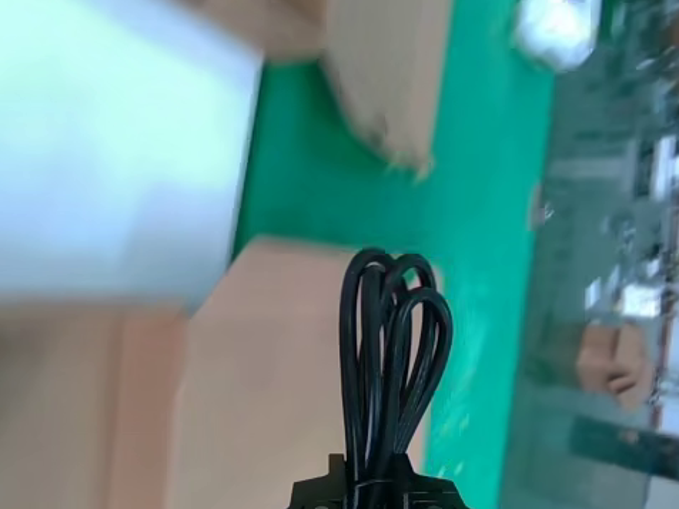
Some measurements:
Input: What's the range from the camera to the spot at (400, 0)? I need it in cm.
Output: 51.5
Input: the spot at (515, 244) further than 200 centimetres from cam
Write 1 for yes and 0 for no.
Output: 0
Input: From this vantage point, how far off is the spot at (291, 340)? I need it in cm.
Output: 34.6
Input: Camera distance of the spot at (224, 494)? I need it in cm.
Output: 32.1
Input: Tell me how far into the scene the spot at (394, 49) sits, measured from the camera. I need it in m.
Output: 0.508
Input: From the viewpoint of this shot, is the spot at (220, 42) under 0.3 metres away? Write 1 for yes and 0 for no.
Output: 0
